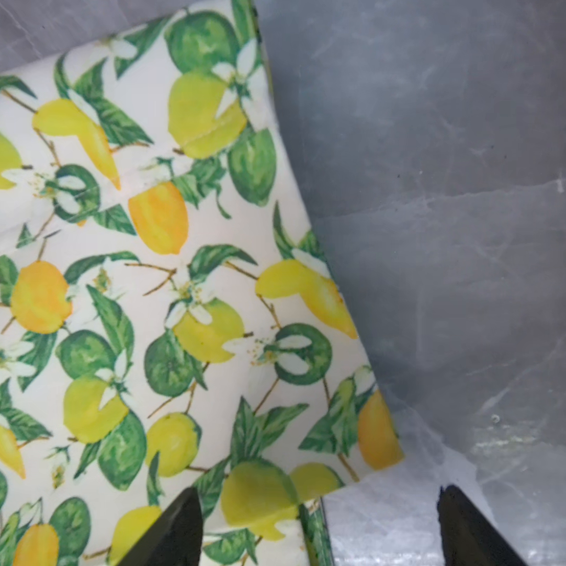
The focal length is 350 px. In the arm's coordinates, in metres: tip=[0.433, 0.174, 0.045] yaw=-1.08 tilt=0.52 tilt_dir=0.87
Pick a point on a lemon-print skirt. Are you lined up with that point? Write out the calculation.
Lemon-print skirt: at (97, 345)
Spot straight below the gripper: (326, 479)
Gap right in the picture ≈ -0.082 m
Gap up in the picture ≈ 0.037 m
Picture right, in the arm's axes = (cos(yaw), sin(yaw)) = (cos(-1.08), sin(-1.08)) = (0.471, -0.882)
Picture up, in the arm's axes = (-sin(yaw), cos(yaw)) = (0.882, 0.471)
Move = gap right · picture right + gap up · picture up = -0.082 · (0.471, -0.882) + 0.037 · (0.882, 0.471) = (-0.006, 0.090) m
Target = tip + move = (0.433, 0.174) + (-0.006, 0.090) = (0.427, 0.264) m
Distance to move = √((-0.006)² + 0.090²) = 0.090 m
Lined up (within 0.02 m)? 0.090 ≥ 0.02, so no
